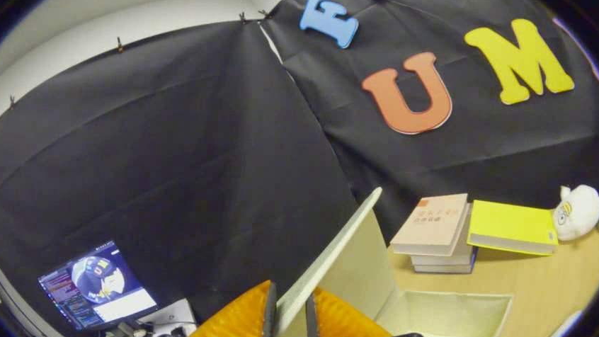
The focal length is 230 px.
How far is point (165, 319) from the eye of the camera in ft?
1.84

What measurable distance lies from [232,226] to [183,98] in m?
0.65

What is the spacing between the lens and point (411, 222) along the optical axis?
0.55 meters

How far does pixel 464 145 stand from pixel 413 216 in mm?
374

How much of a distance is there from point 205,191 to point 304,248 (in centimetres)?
48.1

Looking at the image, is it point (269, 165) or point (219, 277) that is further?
point (269, 165)

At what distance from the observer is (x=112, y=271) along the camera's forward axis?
53.1cm

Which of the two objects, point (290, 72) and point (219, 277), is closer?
point (219, 277)

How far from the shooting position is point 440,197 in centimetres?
60.8

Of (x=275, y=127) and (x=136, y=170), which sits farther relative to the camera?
(x=275, y=127)

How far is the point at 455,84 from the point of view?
1.995ft

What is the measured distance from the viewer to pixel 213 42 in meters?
0.96

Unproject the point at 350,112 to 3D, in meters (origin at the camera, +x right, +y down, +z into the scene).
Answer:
(0.228, -0.291, 0.989)

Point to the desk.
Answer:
(547, 283)

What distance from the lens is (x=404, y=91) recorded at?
30.41 inches

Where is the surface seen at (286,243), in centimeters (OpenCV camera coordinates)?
(-5.2, 34.5, 87.6)

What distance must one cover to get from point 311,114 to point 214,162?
0.53m

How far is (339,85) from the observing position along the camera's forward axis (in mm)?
980
